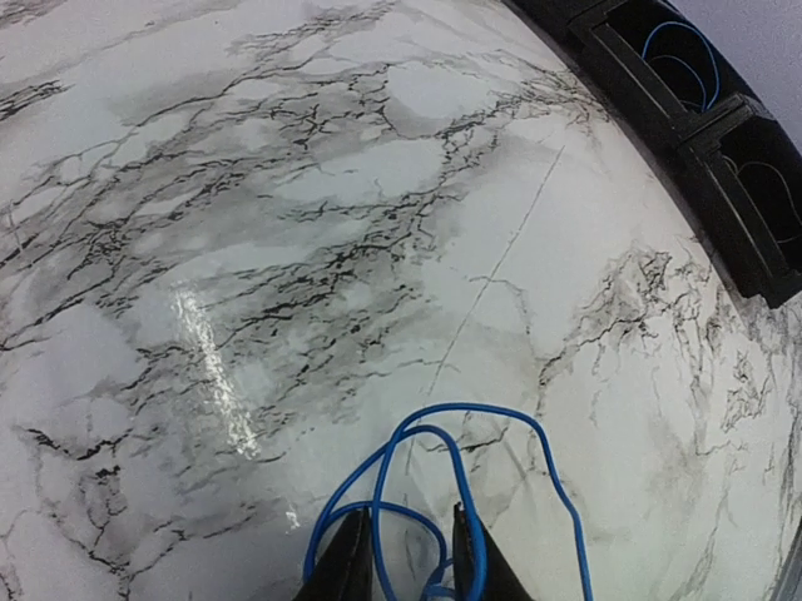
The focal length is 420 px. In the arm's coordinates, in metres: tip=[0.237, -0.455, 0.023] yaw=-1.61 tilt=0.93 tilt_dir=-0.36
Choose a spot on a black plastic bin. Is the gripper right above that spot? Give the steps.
Black plastic bin: pixel (728, 168)
Going straight down, the gripper lands at: (394, 525)
Error right in the image: about 0.207 m
Error up in the image: about 0.176 m
Image right, in the arm's axes = (cos(yaw), sin(yaw)) = (cos(-1.61), sin(-1.61)) = (-0.039, -0.999)
Image up, in the arm's axes = (-sin(yaw), cos(yaw)) = (0.999, -0.039)
Move = error right * image right + error up * image up = 0.207 * (-0.039, -0.999) + 0.176 * (0.999, -0.039) = (0.168, -0.214) m
New position = tip + move = (0.237, -0.455) + (0.168, -0.214) = (0.405, -0.669) m
Length of the move = sqrt(0.168^2 + (-0.214)^2) = 0.272 m
Lined up (within 0.02 m)? 0.272 >= 0.02, so no
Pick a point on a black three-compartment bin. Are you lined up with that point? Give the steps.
Black three-compartment bin: pixel (694, 138)
Going straight down, the gripper lands at: (394, 525)
Error right in the image: about 0.186 m
Error up in the image: about 0.196 m
Image right, in the arm's axes = (cos(yaw), sin(yaw)) = (cos(-1.61), sin(-1.61)) = (-0.039, -0.999)
Image up, in the arm's axes = (-sin(yaw), cos(yaw)) = (0.999, -0.039)
Move = error right * image right + error up * image up = 0.186 * (-0.039, -0.999) + 0.196 * (0.999, -0.039) = (0.189, -0.193) m
New position = tip + move = (0.237, -0.455) + (0.189, -0.193) = (0.426, -0.648) m
Length of the move = sqrt(0.189^2 + (-0.193)^2) = 0.270 m
Lined up (within 0.02 m)? 0.270 >= 0.02, so no
